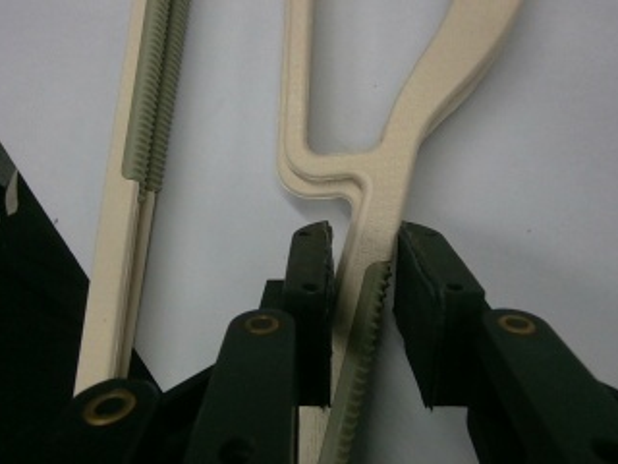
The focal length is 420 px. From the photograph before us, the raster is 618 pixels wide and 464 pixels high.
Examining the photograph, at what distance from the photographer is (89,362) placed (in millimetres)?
122

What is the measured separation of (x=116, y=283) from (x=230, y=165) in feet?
0.167

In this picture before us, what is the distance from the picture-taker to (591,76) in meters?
0.108

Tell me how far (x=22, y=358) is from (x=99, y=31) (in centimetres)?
16.4

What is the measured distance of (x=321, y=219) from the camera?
0.123 metres

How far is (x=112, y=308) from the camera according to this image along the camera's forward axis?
13.1 centimetres

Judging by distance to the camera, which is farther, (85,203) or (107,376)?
(85,203)

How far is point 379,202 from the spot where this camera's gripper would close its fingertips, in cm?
2.3

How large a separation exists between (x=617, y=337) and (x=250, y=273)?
0.312 ft

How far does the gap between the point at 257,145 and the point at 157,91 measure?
42mm

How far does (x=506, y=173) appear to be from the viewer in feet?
0.358

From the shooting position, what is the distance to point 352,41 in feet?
0.436

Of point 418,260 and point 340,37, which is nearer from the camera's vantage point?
point 418,260

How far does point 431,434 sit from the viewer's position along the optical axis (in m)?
0.100

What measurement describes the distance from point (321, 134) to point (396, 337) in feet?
0.217

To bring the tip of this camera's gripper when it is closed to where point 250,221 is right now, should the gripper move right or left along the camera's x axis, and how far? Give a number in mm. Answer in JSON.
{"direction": "left", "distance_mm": 32}

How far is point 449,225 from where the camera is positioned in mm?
111

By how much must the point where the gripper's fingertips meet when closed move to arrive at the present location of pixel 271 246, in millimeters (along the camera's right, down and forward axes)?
(-25, -2, 14)

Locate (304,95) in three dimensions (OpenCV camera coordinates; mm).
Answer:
(-1, -41, 128)

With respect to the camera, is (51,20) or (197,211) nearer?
(197,211)

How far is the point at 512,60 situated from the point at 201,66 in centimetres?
10.2

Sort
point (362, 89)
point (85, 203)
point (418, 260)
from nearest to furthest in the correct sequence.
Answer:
point (418, 260)
point (362, 89)
point (85, 203)

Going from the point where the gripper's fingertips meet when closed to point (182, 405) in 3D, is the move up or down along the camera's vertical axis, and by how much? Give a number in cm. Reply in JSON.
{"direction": "down", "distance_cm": 1.9}

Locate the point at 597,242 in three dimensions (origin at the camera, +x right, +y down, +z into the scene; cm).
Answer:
(7.1, 0.3, 9.9)

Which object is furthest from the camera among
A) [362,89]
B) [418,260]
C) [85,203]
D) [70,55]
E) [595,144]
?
[70,55]

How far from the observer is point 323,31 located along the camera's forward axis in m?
0.137

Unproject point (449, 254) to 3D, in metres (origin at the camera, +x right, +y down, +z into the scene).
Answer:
(0.027, 0.004, 0.080)
